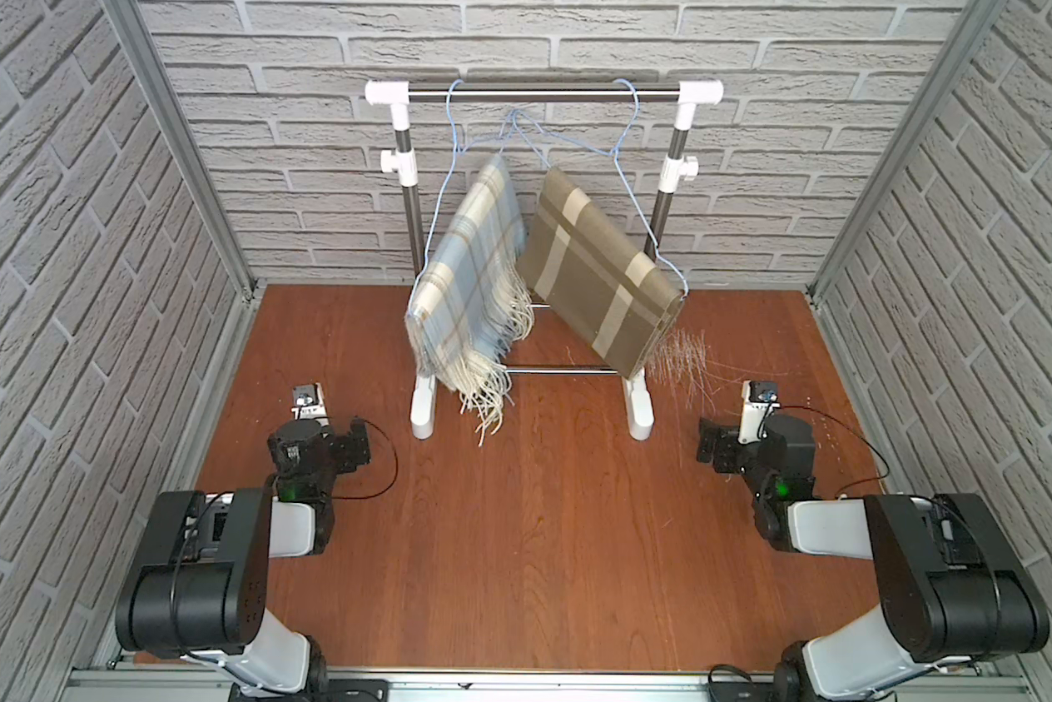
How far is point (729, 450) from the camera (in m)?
0.874
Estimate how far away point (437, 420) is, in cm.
103.0
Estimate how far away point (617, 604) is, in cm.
84.7
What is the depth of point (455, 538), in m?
0.905
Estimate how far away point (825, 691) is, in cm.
62.9
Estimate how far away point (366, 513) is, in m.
0.928
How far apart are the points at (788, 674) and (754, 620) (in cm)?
16.1
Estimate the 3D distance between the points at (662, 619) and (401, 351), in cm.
62.0
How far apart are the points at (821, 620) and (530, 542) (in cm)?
41.6
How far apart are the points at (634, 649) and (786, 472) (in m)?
0.313
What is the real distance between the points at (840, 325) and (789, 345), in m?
0.158
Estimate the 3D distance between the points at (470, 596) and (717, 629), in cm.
34.1
